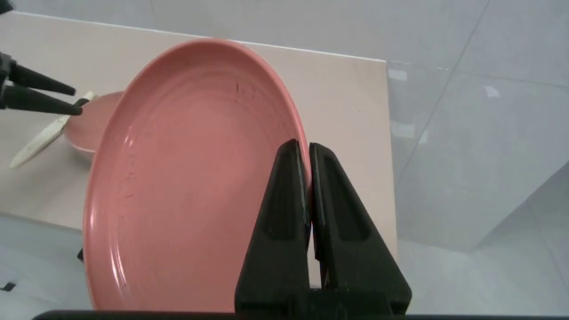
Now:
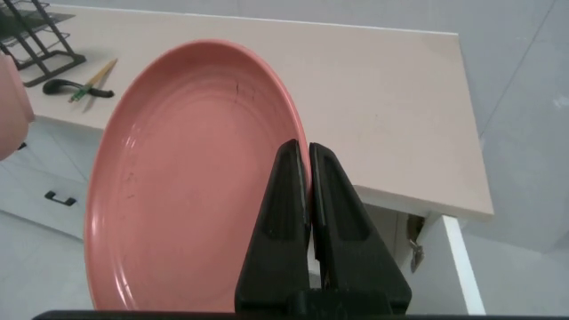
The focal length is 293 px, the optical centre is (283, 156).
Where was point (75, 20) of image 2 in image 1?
out of view
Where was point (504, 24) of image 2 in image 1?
[430, 54]
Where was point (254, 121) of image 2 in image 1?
moved
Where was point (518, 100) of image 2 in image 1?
[447, 125]
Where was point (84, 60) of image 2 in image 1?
out of view
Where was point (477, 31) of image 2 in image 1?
[406, 59]
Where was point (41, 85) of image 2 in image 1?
out of view
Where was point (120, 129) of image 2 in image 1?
moved
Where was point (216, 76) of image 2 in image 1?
moved
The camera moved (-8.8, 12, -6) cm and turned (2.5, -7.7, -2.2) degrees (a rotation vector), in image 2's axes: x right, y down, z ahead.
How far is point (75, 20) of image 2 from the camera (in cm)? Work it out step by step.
In image 1: out of view, so can't triangulate
Estimated depth ~ 98.7 cm
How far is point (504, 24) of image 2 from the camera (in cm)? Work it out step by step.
In image 1: (430, 54)
Lens distortion: small
Corrected for the turn = (430, 54) rotated by (-2.5, 7.7, 2.2) degrees = (485, 67)
Shift in y = 67 - 24 = 43 px
Pixels from centre = 67 - 156 = -89 px
Depth = (focal length * move down - pixels from centre * move ahead) / shift = (293 * 12 - (-89) * (-6)) / 43 = (3516 - 534) / 43 = 2982 / 43 = 69.3 cm
